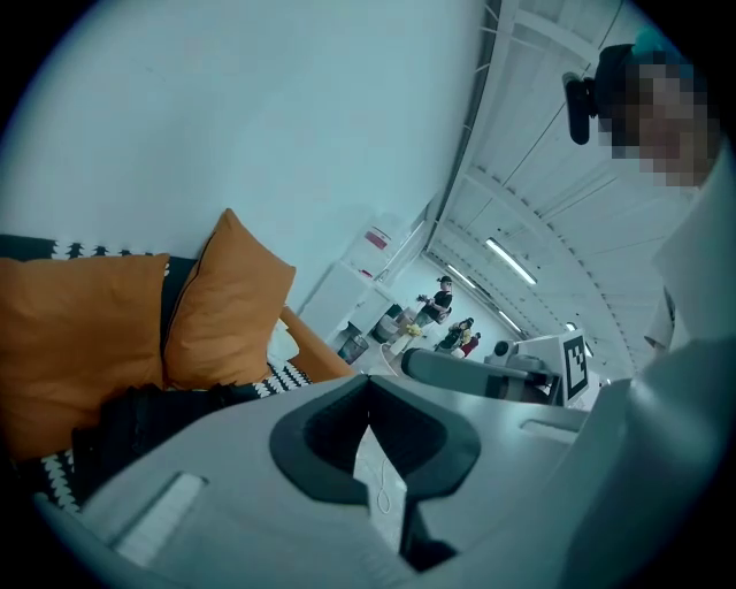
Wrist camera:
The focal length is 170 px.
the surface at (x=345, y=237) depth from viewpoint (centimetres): 112.0
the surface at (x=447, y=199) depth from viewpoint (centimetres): 265.2
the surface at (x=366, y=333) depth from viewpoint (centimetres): 228.1
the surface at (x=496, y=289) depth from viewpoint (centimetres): 477.2
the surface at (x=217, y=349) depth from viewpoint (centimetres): 40.0
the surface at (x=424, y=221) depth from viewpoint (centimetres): 374.1
